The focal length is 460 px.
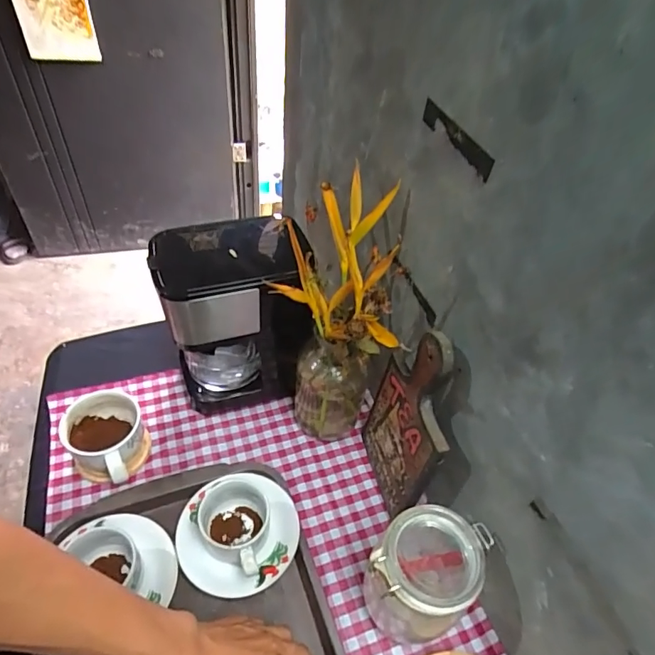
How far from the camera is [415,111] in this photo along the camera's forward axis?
0.49m

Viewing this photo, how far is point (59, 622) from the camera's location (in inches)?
11.44

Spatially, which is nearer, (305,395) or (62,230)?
(305,395)

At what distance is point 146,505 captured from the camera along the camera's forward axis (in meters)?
0.58

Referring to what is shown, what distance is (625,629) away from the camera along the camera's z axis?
1.116 feet

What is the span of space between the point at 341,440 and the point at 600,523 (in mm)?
386

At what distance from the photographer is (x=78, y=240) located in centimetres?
173.0

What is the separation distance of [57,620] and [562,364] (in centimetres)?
39.0

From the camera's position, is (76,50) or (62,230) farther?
(62,230)

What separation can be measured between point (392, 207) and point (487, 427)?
0.925 feet

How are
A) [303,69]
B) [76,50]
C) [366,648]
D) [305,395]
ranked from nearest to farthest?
1. [366,648]
2. [305,395]
3. [303,69]
4. [76,50]

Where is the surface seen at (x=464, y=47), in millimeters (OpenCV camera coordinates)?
(122, -248, 414)

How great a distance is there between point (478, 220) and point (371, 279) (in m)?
0.11

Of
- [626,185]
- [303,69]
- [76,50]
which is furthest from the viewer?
[76,50]

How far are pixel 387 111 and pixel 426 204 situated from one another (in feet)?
0.45

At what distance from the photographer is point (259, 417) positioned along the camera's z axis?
0.70 m

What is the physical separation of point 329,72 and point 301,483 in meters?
0.59

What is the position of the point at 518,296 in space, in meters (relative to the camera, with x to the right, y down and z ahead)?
(0.162, -0.026, 0.392)

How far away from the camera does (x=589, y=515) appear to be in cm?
35.7

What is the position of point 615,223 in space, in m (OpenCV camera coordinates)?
(0.184, -0.066, 0.295)

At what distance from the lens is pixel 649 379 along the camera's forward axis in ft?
0.95

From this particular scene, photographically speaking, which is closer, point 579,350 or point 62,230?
point 579,350

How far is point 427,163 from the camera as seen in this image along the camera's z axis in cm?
48.1
